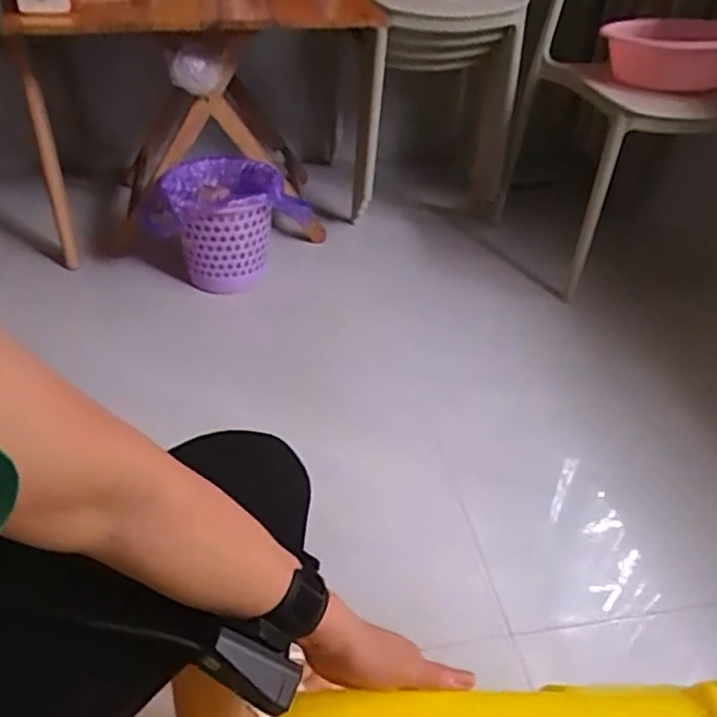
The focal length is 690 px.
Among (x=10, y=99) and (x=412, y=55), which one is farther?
(x=10, y=99)

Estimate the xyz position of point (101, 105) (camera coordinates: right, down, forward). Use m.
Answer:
(-0.601, -0.593, 1.622)

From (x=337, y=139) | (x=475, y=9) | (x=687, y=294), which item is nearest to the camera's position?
(x=475, y=9)

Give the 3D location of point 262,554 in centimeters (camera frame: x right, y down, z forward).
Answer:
(-6.3, 12.9, 45.6)

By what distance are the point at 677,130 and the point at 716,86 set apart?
158 millimetres

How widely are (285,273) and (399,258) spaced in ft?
0.932

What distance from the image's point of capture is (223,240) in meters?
1.326

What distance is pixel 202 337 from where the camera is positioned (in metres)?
1.510

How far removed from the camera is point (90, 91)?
161.5cm

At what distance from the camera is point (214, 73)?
1.244m

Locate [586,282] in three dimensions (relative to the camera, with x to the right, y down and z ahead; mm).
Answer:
(494, -165, 1499)

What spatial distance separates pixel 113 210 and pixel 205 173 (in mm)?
500

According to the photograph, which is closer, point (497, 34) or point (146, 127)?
point (497, 34)

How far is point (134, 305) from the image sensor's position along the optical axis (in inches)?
59.06

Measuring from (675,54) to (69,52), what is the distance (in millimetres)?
1295

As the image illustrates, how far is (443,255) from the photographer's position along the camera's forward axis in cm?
164.9

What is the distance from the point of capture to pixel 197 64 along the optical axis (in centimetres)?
120.6

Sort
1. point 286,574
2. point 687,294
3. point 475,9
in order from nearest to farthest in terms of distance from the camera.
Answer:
1. point 286,574
2. point 475,9
3. point 687,294

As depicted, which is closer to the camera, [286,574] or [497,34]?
[286,574]

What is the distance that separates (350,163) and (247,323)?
0.525m

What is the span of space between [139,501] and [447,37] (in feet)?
4.455

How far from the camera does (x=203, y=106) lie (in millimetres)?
1324

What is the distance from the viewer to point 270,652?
463 mm
